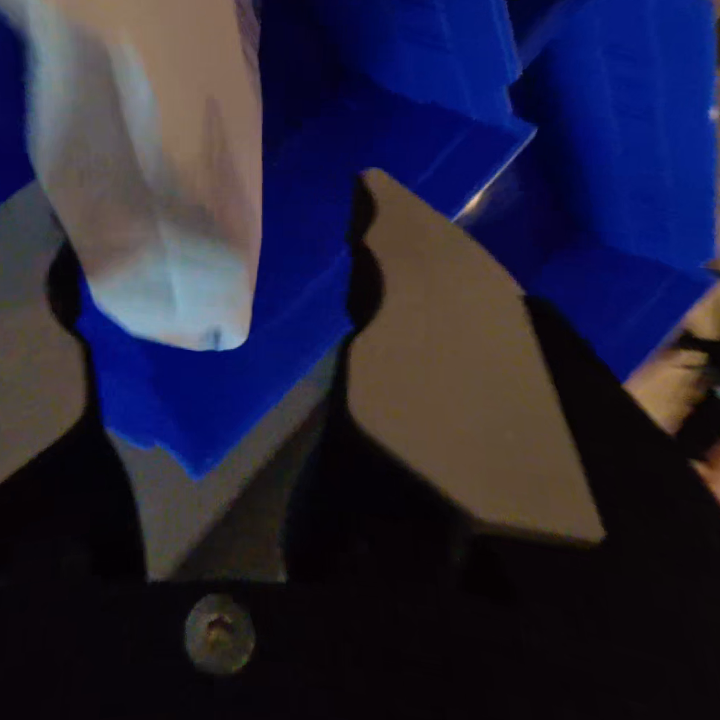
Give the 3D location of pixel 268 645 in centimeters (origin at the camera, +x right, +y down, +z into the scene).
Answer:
(-0.8, 2.2, 5.5)

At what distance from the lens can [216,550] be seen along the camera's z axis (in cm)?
48.3

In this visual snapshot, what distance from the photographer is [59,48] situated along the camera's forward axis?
0.060m

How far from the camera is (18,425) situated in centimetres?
6.7

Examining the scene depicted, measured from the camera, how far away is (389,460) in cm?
7.4

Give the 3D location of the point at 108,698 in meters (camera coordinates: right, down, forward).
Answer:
(-0.020, 0.025, 0.050)

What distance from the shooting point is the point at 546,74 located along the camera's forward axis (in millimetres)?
406

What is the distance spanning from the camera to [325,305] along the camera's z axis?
267 millimetres

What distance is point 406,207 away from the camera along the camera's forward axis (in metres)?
0.111

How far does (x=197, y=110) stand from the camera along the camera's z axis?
0.260 feet

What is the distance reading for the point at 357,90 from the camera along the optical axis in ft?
1.009
